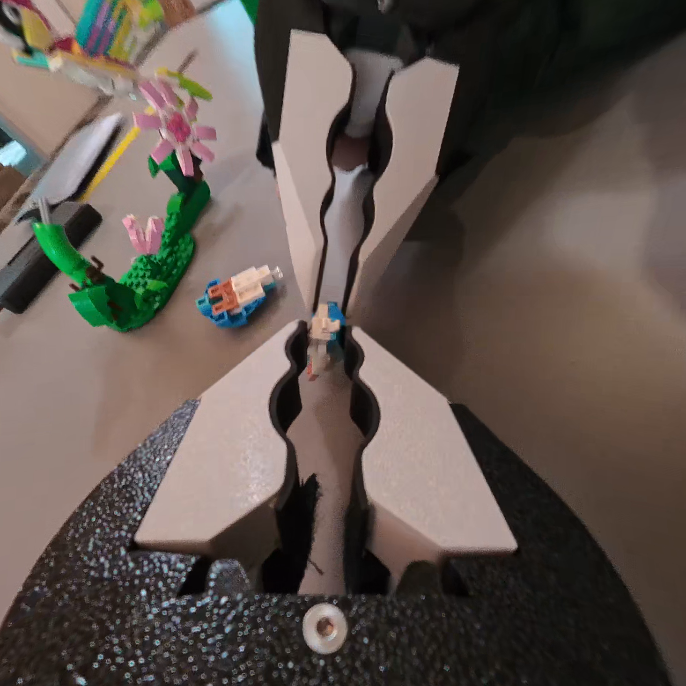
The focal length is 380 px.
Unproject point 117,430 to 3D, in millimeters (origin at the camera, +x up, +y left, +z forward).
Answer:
(-53, 137, 216)

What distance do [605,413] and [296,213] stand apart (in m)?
0.131

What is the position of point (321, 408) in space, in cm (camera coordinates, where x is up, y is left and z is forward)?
(-3.1, 1.1, 17.3)

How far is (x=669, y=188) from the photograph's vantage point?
170 millimetres

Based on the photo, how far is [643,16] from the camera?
8.20 inches

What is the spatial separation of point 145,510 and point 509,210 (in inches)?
7.86

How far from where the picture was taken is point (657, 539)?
11.0cm

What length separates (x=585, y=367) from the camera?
0.143 metres

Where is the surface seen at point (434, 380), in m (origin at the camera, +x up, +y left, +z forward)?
(-0.017, -0.038, 0.161)

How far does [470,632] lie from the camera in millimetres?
48

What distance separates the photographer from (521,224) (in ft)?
0.619

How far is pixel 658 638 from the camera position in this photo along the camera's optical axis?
9.9cm

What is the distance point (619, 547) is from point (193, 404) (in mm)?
128

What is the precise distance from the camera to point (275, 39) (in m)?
0.146

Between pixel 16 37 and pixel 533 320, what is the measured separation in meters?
0.306

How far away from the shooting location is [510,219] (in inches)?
7.59
